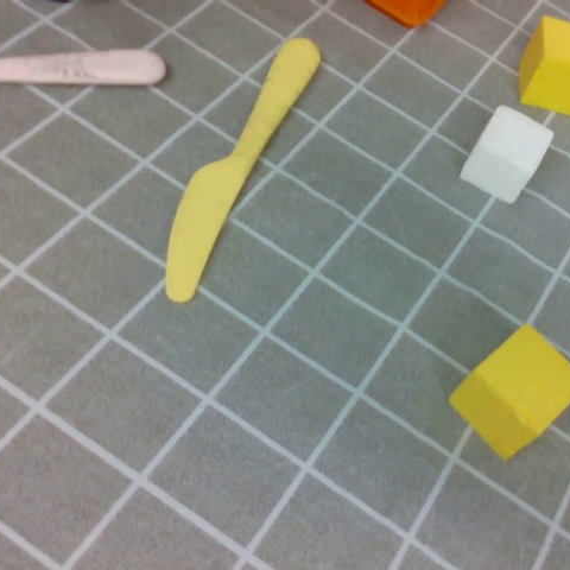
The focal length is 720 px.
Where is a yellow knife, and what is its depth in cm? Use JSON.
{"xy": [240, 165], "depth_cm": 34.5}
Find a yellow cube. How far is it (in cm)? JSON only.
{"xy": [518, 391], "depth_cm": 27.9}
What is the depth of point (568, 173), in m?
0.397
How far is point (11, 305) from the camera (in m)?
0.290
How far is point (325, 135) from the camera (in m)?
0.372
